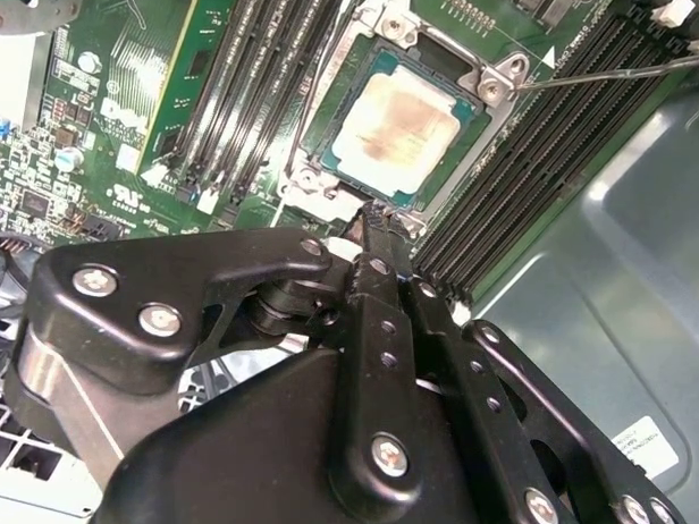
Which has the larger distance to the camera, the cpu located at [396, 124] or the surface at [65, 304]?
the cpu located at [396, 124]
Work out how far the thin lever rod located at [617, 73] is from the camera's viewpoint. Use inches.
~7.0 inches
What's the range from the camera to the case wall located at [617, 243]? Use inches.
~7.2 inches
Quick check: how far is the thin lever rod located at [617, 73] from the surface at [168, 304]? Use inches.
~7.4 inches
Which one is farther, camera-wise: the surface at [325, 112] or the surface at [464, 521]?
the surface at [325, 112]
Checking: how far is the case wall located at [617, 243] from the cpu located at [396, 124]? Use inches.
~4.0 inches
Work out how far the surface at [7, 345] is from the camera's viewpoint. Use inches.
~9.7 inches
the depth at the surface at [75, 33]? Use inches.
~6.7 inches
